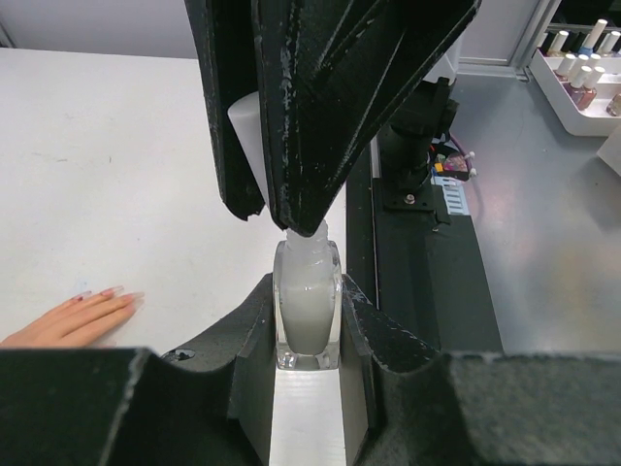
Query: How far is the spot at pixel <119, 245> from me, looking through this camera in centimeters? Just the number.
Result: 46.6
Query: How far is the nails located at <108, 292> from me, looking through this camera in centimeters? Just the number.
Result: 41.8
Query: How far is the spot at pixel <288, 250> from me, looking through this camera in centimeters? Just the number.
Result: 11.5
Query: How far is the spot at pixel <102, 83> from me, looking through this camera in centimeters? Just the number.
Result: 66.1
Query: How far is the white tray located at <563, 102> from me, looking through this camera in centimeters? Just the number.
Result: 63.1
